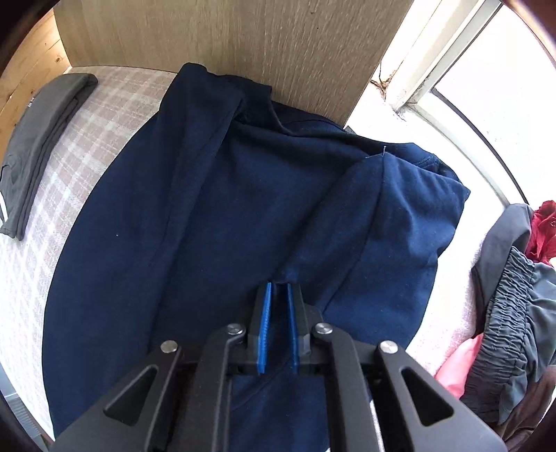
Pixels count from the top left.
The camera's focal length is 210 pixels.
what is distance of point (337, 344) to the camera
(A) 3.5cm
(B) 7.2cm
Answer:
B
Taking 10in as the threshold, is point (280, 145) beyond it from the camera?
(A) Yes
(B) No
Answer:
B
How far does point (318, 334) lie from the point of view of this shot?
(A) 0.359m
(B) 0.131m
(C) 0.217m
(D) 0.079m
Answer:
D
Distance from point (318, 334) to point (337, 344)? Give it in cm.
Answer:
1.0cm
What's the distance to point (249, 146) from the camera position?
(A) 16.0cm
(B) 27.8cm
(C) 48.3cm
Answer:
A
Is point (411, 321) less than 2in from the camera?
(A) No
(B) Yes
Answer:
A
